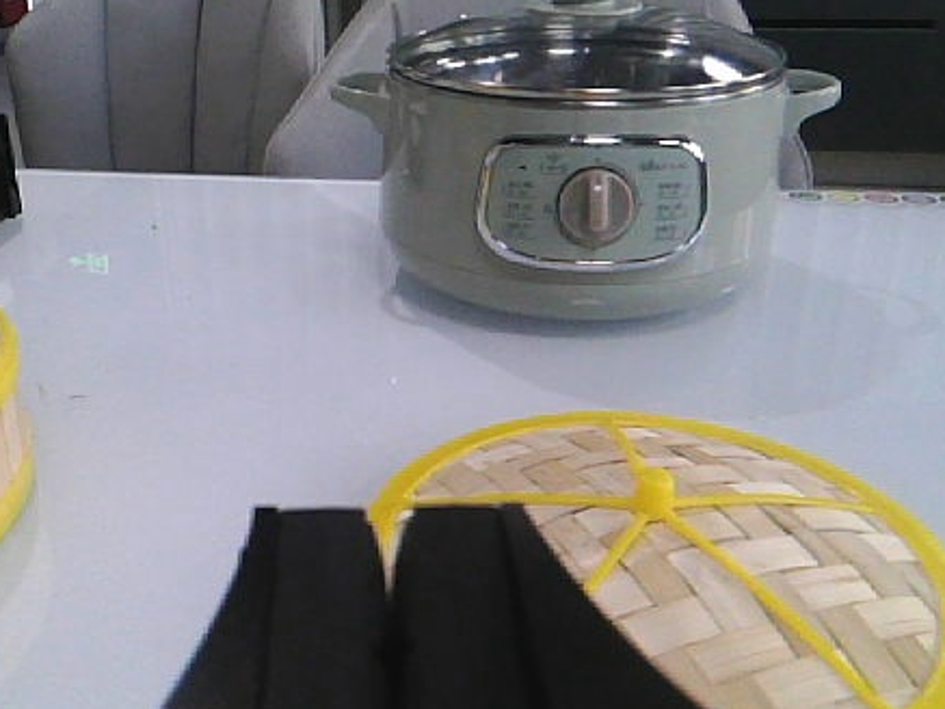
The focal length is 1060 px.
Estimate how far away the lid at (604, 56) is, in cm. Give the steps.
Physical span: about 22.3 cm
Edges: (392, 60), (781, 53)
Apparent span = sqrt((781 - 392)^2 + (60 - 53)^2) = 389 px
Depth = focal length * physical span / apparent span = 1060 * 22.3 / 389 = 60.8 cm
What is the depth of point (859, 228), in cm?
76.0
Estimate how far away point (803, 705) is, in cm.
31.6
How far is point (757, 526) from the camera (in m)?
0.378
